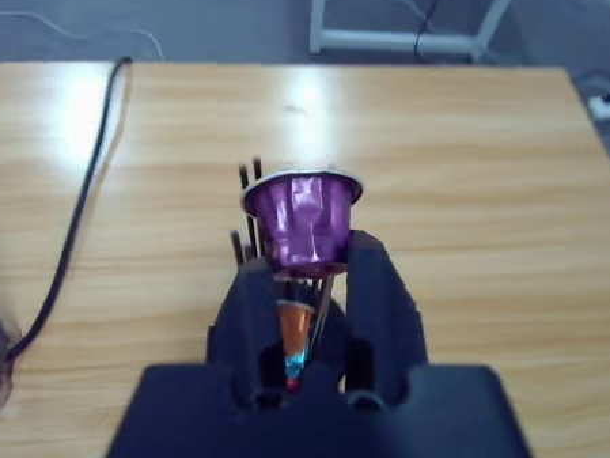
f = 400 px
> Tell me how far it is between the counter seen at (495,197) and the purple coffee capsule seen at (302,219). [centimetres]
39.8
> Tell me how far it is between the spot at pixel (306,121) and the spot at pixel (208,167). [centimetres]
12.8
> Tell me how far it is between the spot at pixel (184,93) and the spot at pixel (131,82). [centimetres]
6.4
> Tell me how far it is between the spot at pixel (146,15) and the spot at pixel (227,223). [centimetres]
178.7
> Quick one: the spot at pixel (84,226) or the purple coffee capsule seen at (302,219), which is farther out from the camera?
spot at pixel (84,226)
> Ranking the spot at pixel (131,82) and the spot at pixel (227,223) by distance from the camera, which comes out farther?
spot at pixel (131,82)
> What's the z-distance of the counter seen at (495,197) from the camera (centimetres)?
44.6
